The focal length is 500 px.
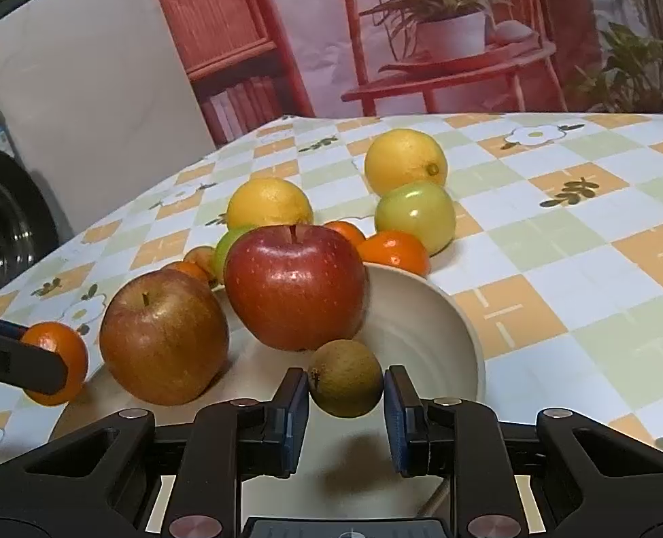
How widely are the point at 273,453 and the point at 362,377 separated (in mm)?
49

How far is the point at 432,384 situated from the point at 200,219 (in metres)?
0.347

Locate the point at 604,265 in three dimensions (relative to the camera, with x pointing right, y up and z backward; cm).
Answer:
(14.2, 0.1, -23.8)

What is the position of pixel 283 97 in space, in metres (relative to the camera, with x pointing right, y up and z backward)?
(-0.097, 0.341, -0.968)

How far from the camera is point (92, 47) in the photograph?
1.166 m

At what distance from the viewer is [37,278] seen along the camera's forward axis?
0.508 m

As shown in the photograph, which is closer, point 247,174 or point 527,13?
point 247,174

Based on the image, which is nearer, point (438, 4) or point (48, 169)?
point (438, 4)

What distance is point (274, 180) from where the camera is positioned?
348 millimetres

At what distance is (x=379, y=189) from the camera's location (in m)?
0.358

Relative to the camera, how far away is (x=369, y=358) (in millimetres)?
146

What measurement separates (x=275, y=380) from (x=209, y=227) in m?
0.263

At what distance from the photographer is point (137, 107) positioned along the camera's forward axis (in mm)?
1255

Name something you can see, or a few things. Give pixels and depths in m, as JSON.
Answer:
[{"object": "small brown fruit", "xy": [345, 377], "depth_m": 0.140}]

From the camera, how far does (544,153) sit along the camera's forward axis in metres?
0.385

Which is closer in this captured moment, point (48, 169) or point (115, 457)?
point (115, 457)

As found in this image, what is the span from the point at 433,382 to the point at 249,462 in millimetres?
121

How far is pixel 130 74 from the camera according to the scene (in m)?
1.212
